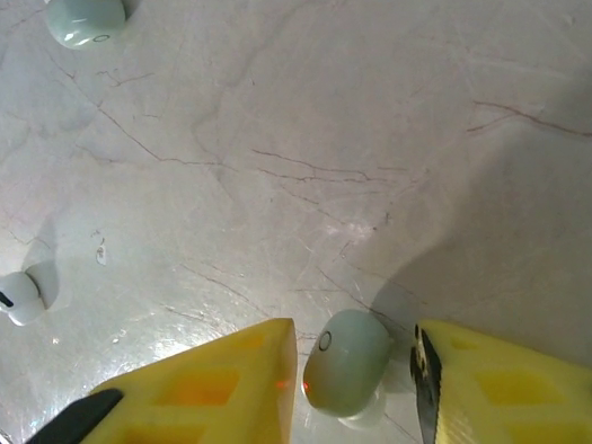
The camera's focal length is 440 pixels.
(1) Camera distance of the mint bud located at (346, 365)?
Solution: About 87 millimeters from the camera.
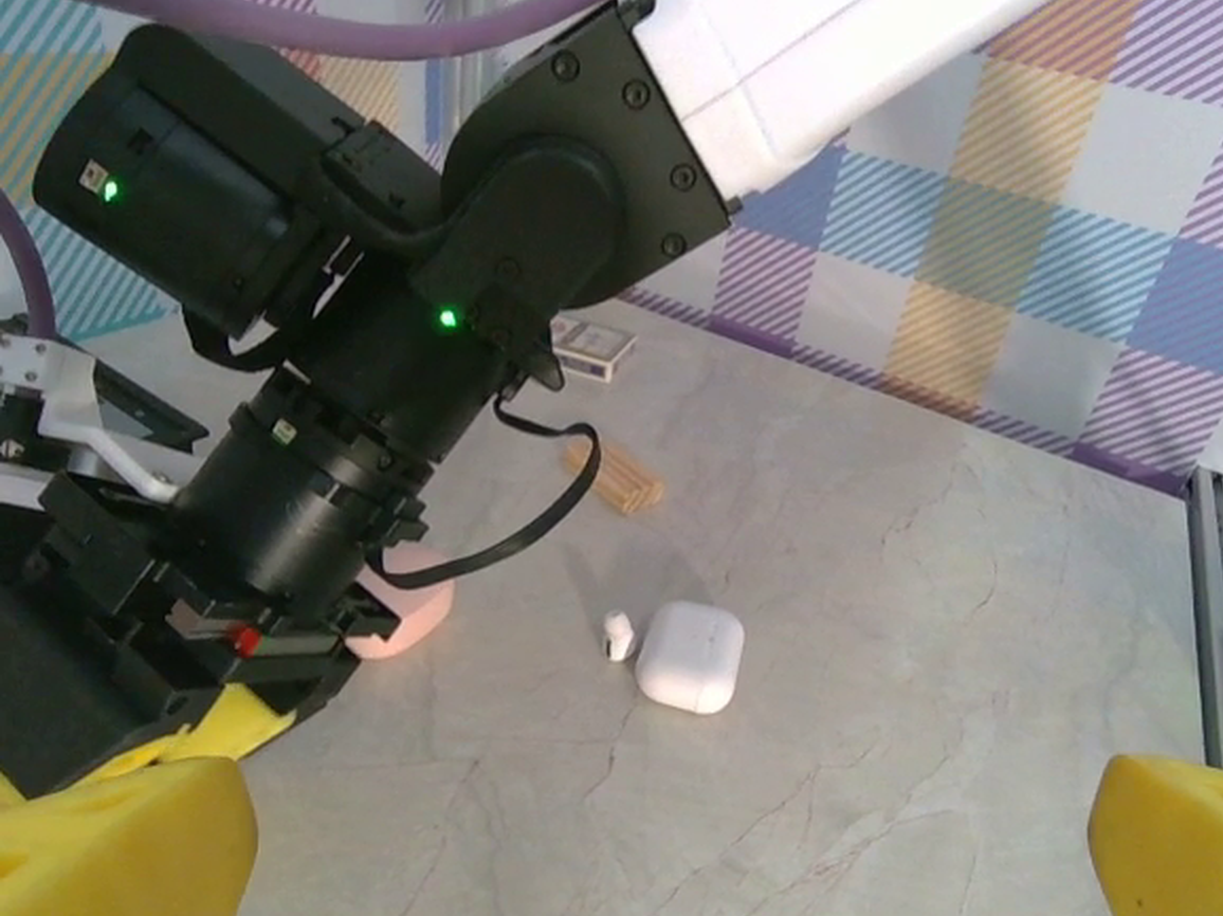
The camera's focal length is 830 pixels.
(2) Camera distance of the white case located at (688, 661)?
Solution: About 365 millimeters from the camera.
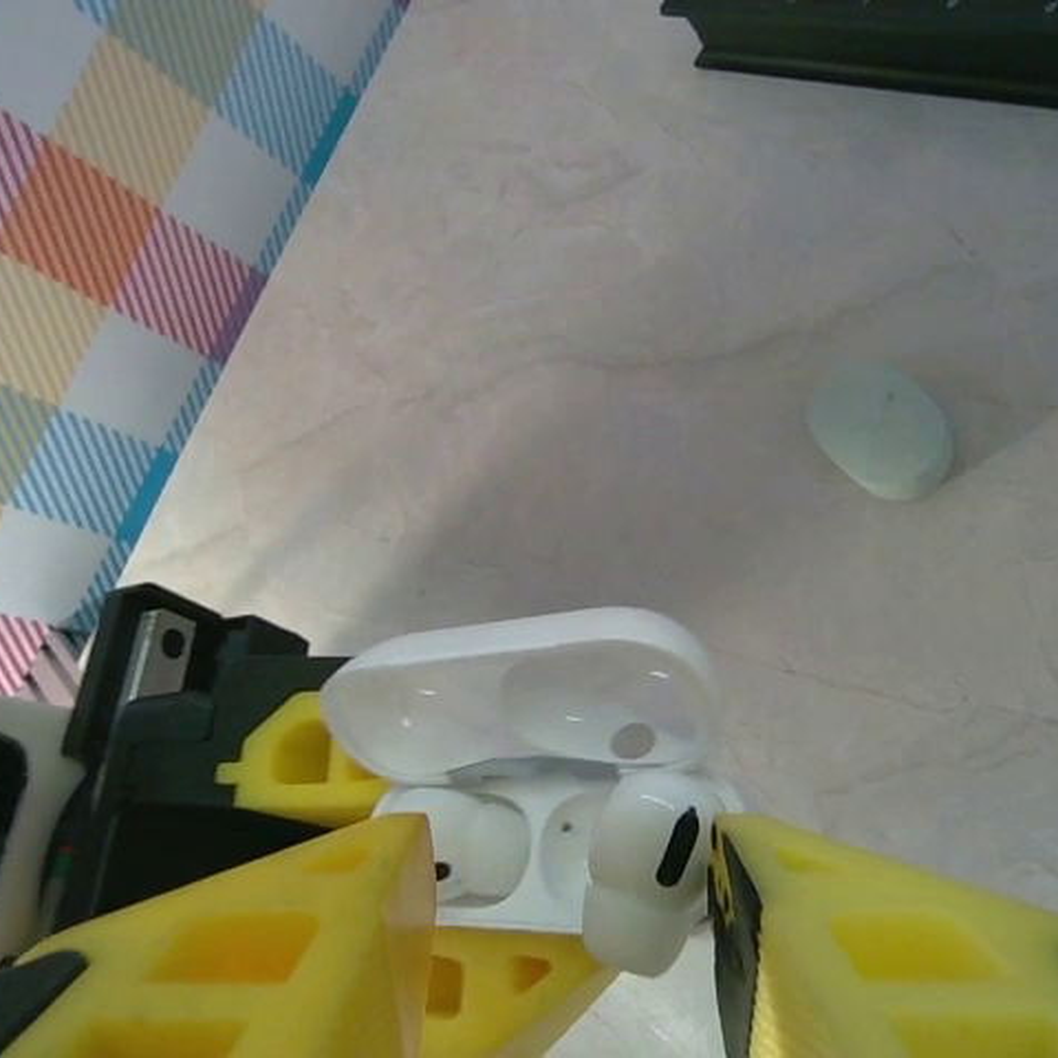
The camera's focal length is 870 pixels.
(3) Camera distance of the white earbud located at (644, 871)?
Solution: About 100 millimeters from the camera.
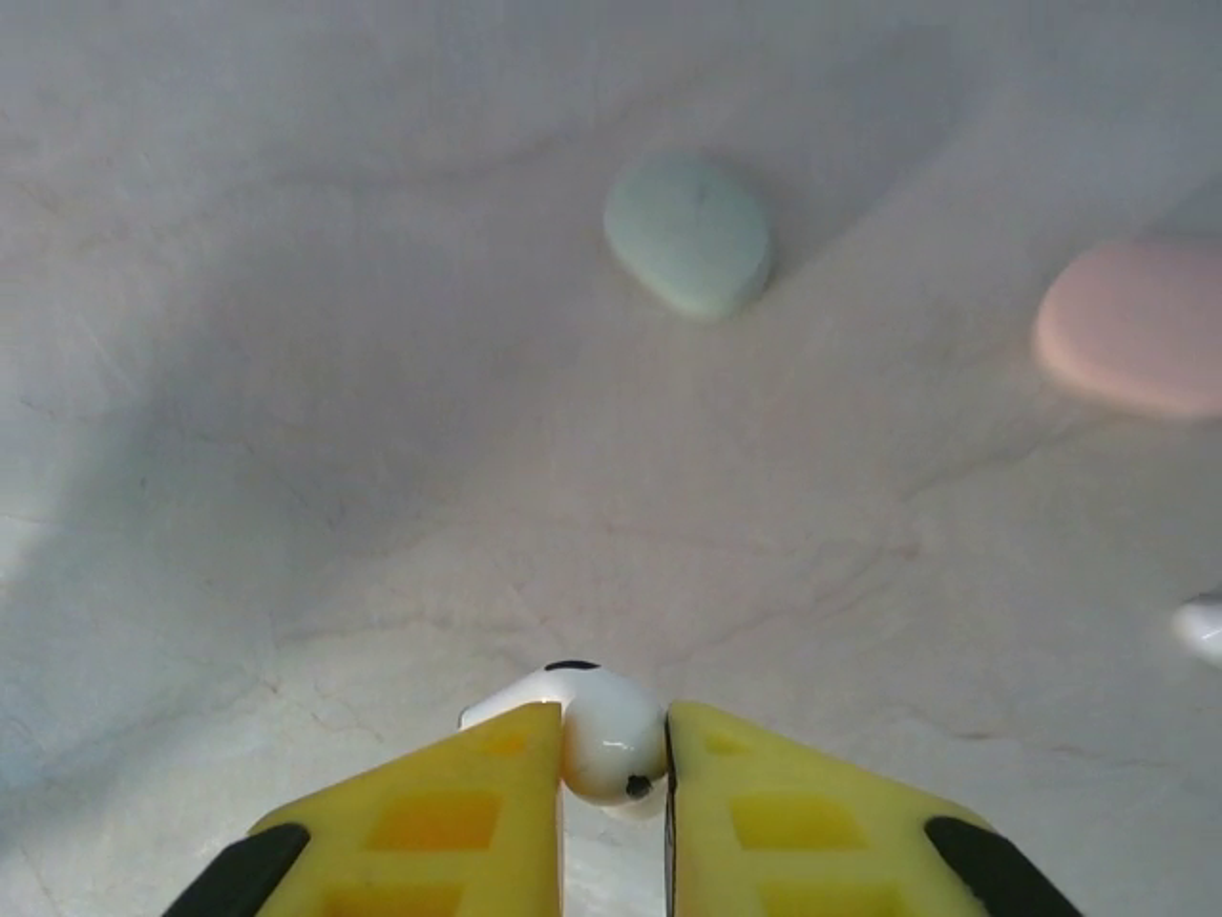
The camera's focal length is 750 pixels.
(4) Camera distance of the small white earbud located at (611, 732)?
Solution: About 87 millimeters from the camera.
